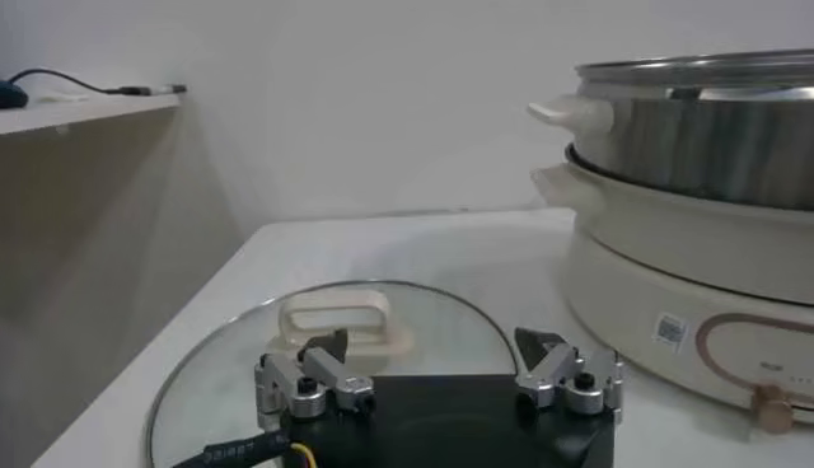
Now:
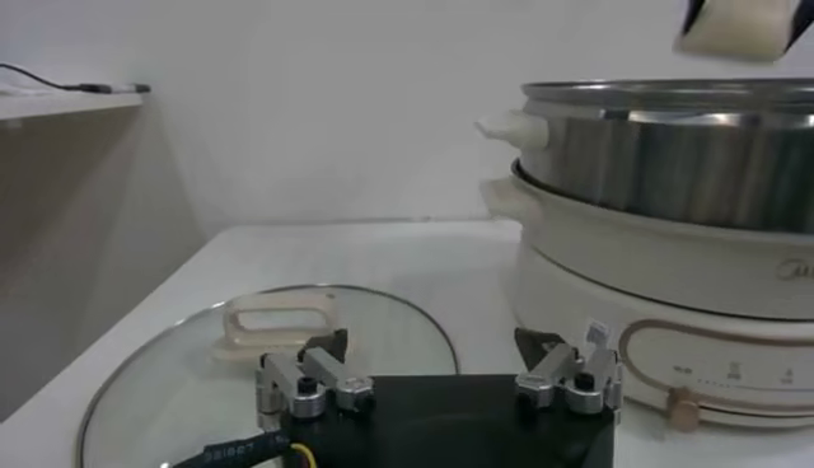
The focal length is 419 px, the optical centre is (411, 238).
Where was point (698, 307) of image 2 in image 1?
[791, 299]
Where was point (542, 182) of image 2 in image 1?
[602, 168]
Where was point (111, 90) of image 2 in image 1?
[150, 92]
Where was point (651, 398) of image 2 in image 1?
[734, 397]
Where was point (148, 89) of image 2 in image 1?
[184, 89]
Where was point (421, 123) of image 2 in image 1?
[458, 112]
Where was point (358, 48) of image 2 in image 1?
[391, 38]
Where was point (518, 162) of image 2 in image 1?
[572, 148]
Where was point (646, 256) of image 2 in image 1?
[729, 245]
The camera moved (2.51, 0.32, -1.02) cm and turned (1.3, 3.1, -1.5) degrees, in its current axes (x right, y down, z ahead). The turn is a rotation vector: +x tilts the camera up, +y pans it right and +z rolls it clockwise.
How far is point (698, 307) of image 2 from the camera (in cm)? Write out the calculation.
Match in image 1: (791, 299)
Lens distortion: small
With the camera's turn undone = (791, 299) rotated by (-1.3, -3.1, 1.5) degrees = (751, 315)
Parallax in x = 751 − 698 = 53 px
Pixels from centre = 751 − 411 = 340 px
Depth = (focal length × move right − pixels from centre × move ahead) ÷ parallax = (419 × 2.51 − 340 × (-1.02)) ÷ 53 = (1051.69 − (-346.8)) ÷ 53 = 1398.49 ÷ 53 = 26.4 cm
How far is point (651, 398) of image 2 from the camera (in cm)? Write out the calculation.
Match in image 1: (734, 397)
Lens distortion: small
With the camera's turn undone = (734, 397) rotated by (-1.3, -3.1, 1.5) degrees = (698, 409)
Parallax in x = 698 − 651 = 47 px
Pixels from centre = 698 − 411 = 287 px
Depth = (focal length × move right − pixels from centre × move ahead) ÷ parallax = (419 × 2.51 − 287 × (-1.02)) ÷ 47 = (1051.69 − (-292.74)) ÷ 47 = 1344.43 ÷ 47 = 28.6 cm
